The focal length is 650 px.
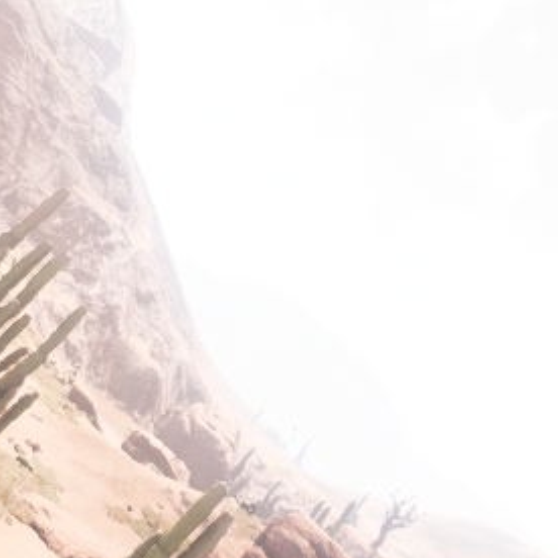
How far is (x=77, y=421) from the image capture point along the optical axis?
26.1 meters

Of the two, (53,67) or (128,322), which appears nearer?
(128,322)

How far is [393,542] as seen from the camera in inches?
2916

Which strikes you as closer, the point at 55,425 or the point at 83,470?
the point at 83,470

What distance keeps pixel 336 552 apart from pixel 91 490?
26.9 ft

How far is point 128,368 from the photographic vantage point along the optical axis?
46.6 m

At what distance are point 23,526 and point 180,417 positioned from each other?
33445 mm

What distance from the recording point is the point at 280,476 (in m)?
64.2

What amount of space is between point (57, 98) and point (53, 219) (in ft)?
44.1

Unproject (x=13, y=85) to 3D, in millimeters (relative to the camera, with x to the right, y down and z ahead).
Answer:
(-20285, -15001, 48283)

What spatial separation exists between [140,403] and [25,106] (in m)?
23.9

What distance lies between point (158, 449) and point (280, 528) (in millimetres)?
12919

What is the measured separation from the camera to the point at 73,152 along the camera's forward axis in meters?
52.9

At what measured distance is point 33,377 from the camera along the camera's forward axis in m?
26.7

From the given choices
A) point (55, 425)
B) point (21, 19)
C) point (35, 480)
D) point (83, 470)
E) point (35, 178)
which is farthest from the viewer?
point (21, 19)

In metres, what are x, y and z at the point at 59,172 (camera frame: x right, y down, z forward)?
(-16.88, -8.51, 49.58)

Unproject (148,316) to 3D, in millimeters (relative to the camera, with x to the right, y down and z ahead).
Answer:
(-10522, 2544, 53590)

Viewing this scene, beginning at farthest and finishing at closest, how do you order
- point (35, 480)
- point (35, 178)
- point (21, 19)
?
point (21, 19)
point (35, 178)
point (35, 480)

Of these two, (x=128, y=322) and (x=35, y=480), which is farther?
(x=128, y=322)

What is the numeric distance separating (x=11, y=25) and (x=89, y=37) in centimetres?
1842

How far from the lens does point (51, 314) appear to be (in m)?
40.1

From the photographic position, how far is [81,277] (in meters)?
46.0

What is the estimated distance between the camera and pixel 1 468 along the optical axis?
16182mm
